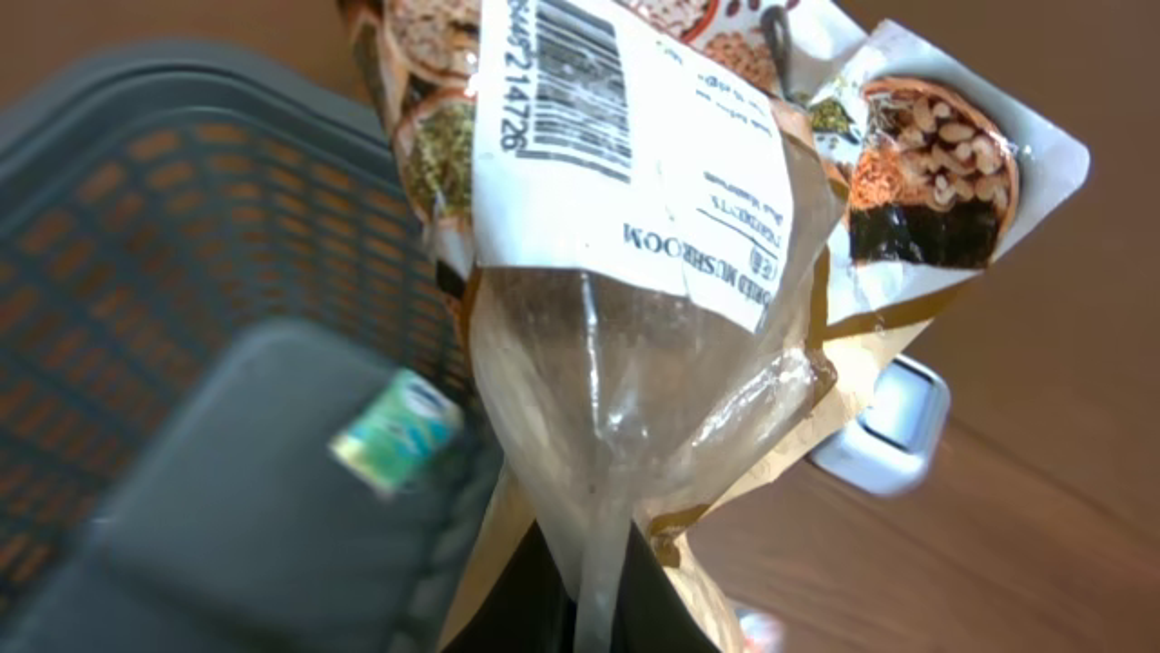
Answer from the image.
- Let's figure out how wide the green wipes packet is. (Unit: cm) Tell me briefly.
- Roughly 7.4 centimeters.
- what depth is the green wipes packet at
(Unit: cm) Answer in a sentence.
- The green wipes packet sits about 39.1 centimeters away.
